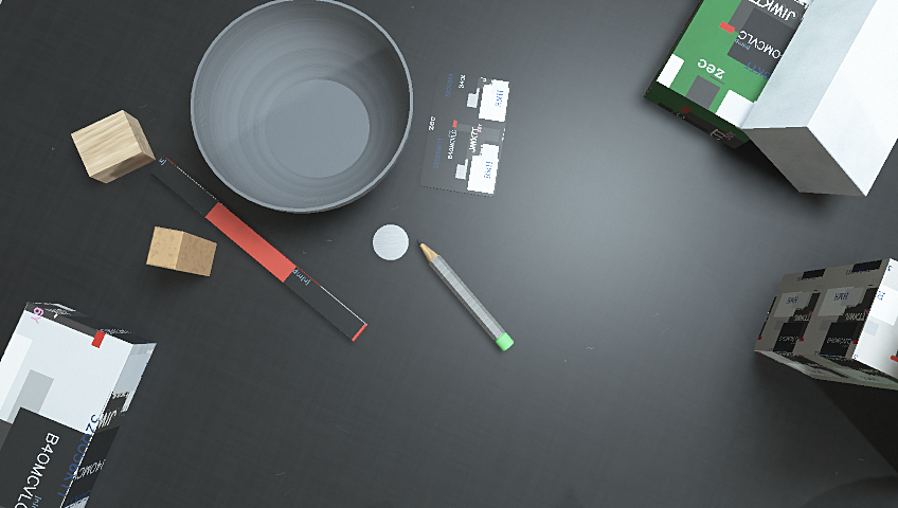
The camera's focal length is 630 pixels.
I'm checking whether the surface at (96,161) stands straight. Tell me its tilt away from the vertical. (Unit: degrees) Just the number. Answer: 90
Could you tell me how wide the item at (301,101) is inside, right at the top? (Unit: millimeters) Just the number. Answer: 136
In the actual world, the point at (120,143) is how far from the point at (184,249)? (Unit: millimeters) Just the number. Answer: 101
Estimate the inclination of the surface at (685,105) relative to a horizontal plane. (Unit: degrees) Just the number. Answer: 90
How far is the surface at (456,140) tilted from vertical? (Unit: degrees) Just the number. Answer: 90
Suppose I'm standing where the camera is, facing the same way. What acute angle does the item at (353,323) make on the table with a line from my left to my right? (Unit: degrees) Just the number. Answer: 39
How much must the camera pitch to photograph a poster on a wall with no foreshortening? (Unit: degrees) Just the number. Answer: 83
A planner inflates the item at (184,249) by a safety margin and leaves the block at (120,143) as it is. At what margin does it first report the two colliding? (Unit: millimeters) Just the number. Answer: 64
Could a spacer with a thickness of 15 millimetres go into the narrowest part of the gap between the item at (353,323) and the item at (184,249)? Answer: no
